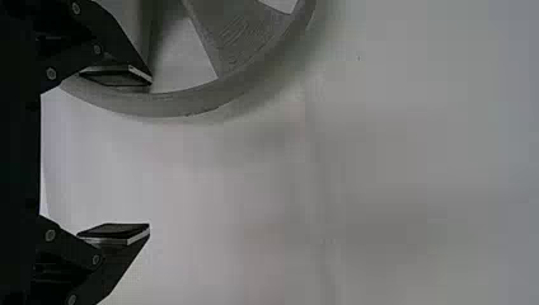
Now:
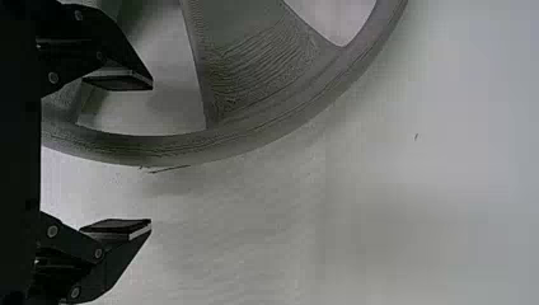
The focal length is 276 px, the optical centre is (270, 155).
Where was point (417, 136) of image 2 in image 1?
[359, 58]
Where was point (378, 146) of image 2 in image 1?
[335, 72]
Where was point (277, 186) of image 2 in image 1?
[275, 114]
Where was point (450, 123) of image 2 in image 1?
[379, 45]
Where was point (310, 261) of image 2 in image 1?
[311, 157]
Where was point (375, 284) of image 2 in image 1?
[359, 161]
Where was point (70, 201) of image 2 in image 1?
[143, 158]
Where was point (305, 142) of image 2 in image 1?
[286, 81]
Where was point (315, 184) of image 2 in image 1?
[300, 106]
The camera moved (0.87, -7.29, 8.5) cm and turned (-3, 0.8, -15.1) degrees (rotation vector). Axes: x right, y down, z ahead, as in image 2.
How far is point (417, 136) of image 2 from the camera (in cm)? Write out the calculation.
In image 1: (359, 58)
Lens distortion: small
Without the rotation = (359, 58) rotated by (3, -0.8, 15.1) degrees = (381, 69)
Parallax in y = 69 - 136 = -67 px
Pixels from centre = 69 - 155 = -86 px
Depth = (focal length * move down - pixels from centre * move ahead) / parallax = (276 * (-7.29) - (-86) * 8.5) / (-67) = (-2012.04 - (-731)) / (-67) = -1281.04 / (-67) = 19.1 cm
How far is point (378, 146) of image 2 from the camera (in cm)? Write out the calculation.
In image 1: (335, 72)
Lens distortion: small
Without the rotation = (335, 72) rotated by (3, -0.8, 15.1) degrees = (353, 76)
Parallax in y = 76 - 146 = -70 px
Pixels from centre = 76 - 155 = -79 px
Depth = (focal length * move down - pixels from centre * move ahead) / parallax = (276 * (-7.29) - (-79) * 8.5) / (-70) = (-2012.04 - (-671.5)) / (-70) = -1340.54 / (-70) = 19.2 cm
